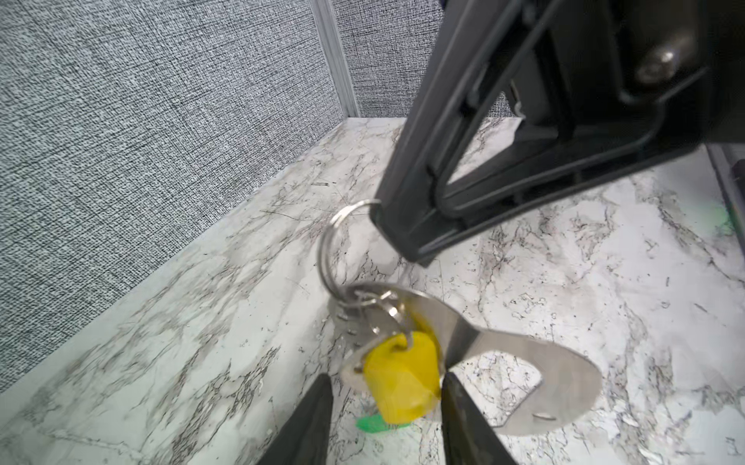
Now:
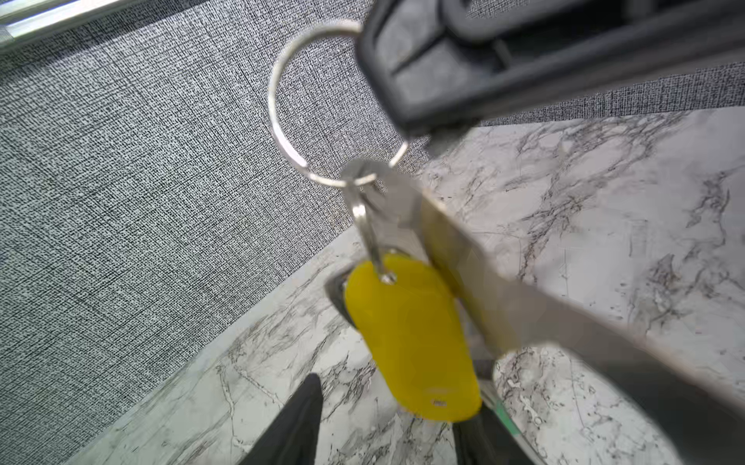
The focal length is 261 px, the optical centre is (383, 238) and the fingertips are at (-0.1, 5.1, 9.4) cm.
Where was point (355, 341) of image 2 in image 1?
[238, 345]
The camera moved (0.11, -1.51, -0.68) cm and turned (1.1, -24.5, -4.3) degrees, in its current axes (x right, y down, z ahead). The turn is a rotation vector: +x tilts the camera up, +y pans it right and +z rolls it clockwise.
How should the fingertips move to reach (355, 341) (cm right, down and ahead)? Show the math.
Same point in image 1: (238, 345)
Lens distortion: small, but non-square pixels can throw off triangulation
Estimated depth ≈ 34.9 cm
Right of the camera ≈ -3.7 cm
Down from the camera ≈ 12.9 cm
Offset = (right, down, depth) − fingertips = (-3.7, 12.9, 34.9) − (-0.1, 5.1, 9.4) = (-3.6, 7.8, 25.5) cm
Would closing now pinch that exact spot? no
